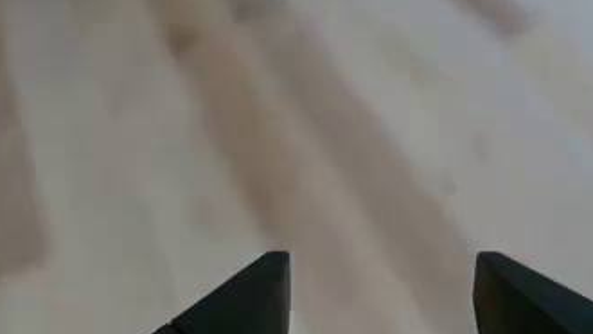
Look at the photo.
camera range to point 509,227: 260mm.
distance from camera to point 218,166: 294mm.
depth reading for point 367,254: 257mm.
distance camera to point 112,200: 286mm.
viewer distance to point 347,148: 296mm.
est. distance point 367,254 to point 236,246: 59mm.
